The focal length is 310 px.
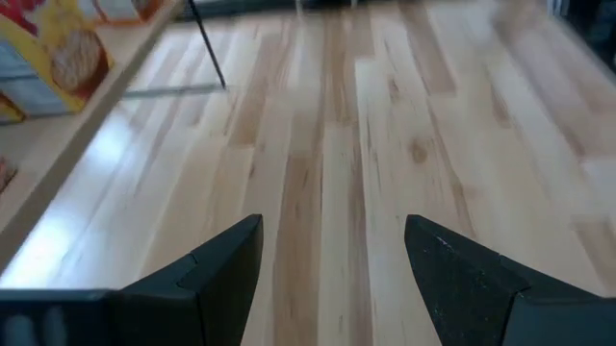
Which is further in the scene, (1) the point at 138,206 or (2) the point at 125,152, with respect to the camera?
(2) the point at 125,152

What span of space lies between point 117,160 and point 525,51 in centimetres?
59.4

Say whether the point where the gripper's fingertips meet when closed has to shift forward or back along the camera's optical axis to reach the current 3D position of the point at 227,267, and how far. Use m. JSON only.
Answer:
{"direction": "back", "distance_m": 0.038}

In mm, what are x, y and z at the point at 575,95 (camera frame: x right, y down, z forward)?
(325, -98, 378)

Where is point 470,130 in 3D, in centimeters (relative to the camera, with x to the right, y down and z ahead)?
(18.9, -5.4, 36.6)

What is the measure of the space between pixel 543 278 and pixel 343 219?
0.253 meters

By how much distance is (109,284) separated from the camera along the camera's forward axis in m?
0.305

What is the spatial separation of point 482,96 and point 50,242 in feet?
1.796

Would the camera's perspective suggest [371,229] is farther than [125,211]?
No

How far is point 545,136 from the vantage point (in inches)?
13.56

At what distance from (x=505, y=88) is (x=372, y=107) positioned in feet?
0.573

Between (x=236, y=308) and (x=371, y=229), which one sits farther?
(x=371, y=229)

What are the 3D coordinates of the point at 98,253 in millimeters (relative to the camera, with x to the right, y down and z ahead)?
(-225, 83, 329)

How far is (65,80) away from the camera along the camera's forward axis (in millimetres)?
223

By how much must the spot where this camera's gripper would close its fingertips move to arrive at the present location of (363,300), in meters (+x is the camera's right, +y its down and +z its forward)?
(0.035, 0.087, 0.154)

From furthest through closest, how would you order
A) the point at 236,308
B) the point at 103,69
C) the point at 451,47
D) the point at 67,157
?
the point at 451,47 → the point at 103,69 → the point at 67,157 → the point at 236,308

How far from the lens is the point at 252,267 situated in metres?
0.091

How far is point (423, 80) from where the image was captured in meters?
0.436

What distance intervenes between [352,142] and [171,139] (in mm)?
248

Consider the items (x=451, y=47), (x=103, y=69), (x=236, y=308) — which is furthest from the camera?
(x=451, y=47)

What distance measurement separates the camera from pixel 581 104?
36.8 centimetres

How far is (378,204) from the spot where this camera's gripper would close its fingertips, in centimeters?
22.0

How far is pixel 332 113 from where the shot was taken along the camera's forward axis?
0.418 metres

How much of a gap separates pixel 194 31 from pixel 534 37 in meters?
0.607

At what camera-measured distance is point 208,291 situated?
0.062 meters

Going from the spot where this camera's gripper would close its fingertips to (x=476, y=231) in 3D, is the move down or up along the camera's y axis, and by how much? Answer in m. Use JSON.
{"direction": "down", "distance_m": 0.033}

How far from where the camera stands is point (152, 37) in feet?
1.023
